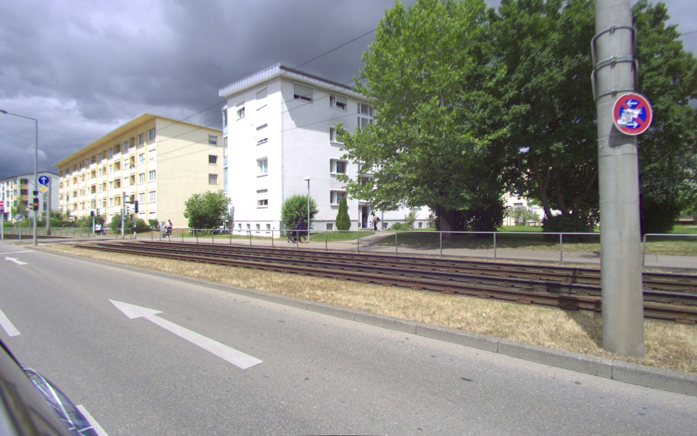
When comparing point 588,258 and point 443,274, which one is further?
point 588,258

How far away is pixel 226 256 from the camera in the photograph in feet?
52.5

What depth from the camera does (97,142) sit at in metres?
58.1

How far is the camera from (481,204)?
20590mm

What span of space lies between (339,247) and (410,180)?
16.9 ft

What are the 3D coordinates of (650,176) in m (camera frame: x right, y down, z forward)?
(14.82, -1.88, 17.47)

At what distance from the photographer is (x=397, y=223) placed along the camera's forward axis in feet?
123

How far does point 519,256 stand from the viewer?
1327 centimetres

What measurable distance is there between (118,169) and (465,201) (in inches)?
2160

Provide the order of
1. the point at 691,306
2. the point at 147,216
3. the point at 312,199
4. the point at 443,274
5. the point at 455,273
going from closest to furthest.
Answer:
1. the point at 691,306
2. the point at 443,274
3. the point at 455,273
4. the point at 312,199
5. the point at 147,216

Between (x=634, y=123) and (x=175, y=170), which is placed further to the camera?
(x=175, y=170)

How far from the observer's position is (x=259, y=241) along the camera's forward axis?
1003 inches

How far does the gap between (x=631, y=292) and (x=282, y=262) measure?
33.7ft

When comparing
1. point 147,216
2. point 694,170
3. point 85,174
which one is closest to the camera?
point 694,170

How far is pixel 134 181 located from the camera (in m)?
50.8

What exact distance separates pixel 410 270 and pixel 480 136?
22.0 feet

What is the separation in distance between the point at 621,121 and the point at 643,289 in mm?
13220

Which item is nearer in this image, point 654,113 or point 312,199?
point 654,113

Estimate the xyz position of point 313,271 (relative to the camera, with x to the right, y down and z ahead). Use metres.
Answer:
(-0.85, 1.54, 10.41)

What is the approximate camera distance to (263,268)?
11.9 meters

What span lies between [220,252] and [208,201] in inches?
677

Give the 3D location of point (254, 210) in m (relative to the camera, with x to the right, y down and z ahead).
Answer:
(-7.57, -0.49, 30.86)

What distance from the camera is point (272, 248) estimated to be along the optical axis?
20.2 m
